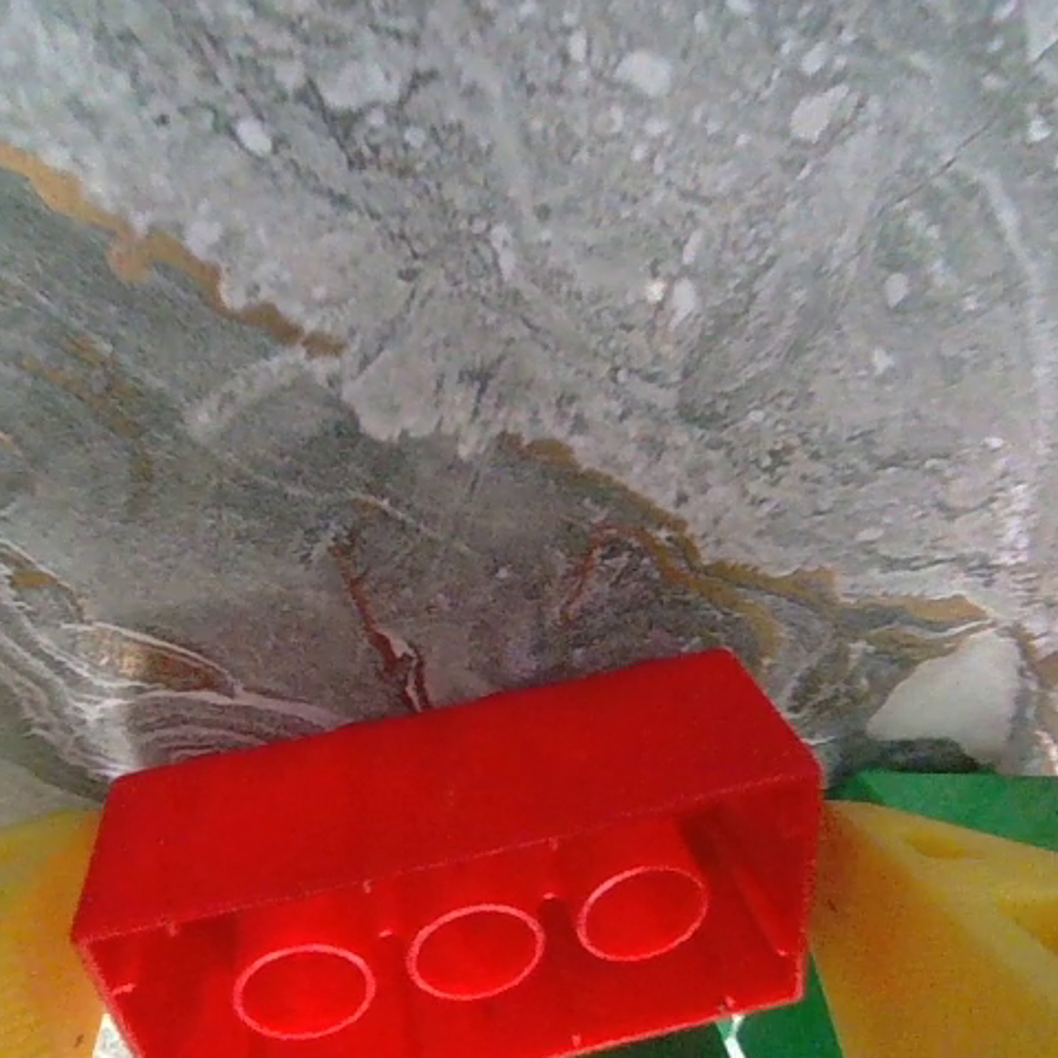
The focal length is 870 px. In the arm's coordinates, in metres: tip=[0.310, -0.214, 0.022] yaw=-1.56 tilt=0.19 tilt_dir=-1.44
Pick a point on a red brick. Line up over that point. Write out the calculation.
Red brick: at (459, 849)
Where the gripper would land: (459, 855)
Error right in the picture ≈ -0.002 m
Error up in the picture ≈ 0.015 m
Picture right, in the arm's axes = (cos(yaw), sin(yaw)) = (cos(-1.56), sin(-1.56)) = (0.011, -1.000)
Picture up, in the arm's axes = (-sin(yaw), cos(yaw)) = (1.000, 0.011)
Move = error right × picture right + error up × picture up = -0.002 × (0.011, -1.000) + 0.015 × (1.000, 0.011) = (0.015, 0.002) m
Goal = tip + move = (0.310, -0.214) + (0.015, 0.002) = (0.325, -0.212) m
Distance to move = √(0.015² + 0.002²) = 0.015 m
Lined up already (within 0.02 m)? 0.015 < 0.02, so yes
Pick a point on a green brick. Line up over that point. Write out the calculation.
Green brick: at (966, 805)
Where the gripper would land: (459, 855)
Error right in the picture ≈ 0.059 m
Error up in the picture ≈ -0.001 m
Picture right, in the arm's axes = (cos(yaw), sin(yaw)) = (cos(-1.56), sin(-1.56)) = (0.011, -1.000)
Picture up, in the arm's axes = (-sin(yaw), cos(yaw)) = (1.000, 0.011)
Move = error right × picture right + error up × picture up = 0.059 × (0.011, -1.000) + (-0.001) × (1.000, 0.011) = (0.000, -0.059) m
Goal = tip + move = (0.310, -0.214) + (0.000, -0.059) = (0.310, -0.273) m
Distance to move = √(0.000² + (-0.059)²) = 0.059 m
Lined up already (within 0.02 m)? 0.059 ≥ 0.02, so no
